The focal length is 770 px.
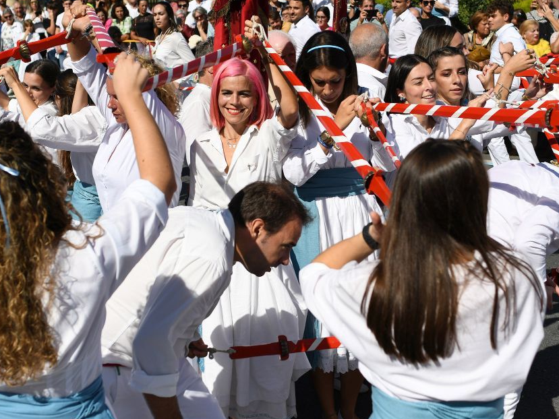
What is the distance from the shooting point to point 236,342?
3712 millimetres

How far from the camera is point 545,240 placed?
125 inches

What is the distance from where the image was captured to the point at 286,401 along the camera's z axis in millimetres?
3947

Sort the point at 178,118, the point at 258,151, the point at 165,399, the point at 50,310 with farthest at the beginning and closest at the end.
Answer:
the point at 178,118, the point at 258,151, the point at 165,399, the point at 50,310

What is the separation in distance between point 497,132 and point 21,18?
16417 millimetres

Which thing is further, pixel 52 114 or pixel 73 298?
pixel 52 114

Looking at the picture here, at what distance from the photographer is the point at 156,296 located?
2.63 meters

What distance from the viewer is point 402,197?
2057mm

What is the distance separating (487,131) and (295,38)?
4.90 metres

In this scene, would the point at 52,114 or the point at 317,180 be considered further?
the point at 52,114

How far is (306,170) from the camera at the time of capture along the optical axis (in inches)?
156

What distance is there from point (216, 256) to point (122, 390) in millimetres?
767

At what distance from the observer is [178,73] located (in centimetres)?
311

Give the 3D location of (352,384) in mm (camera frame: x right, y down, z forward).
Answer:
(382, 931, 4183)

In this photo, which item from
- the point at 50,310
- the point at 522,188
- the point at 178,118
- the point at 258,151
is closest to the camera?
the point at 50,310

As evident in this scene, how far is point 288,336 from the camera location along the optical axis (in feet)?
12.5

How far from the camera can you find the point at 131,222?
2165 mm

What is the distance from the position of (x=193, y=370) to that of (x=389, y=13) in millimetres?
13140

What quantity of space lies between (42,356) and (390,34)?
29.4 feet

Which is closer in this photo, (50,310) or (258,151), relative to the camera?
(50,310)

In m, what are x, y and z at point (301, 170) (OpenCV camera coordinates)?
(0.11, -0.20, 3.98)

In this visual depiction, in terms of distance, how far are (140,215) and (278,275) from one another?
171 centimetres

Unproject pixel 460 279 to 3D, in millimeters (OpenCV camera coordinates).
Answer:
(469, 182, 2055)
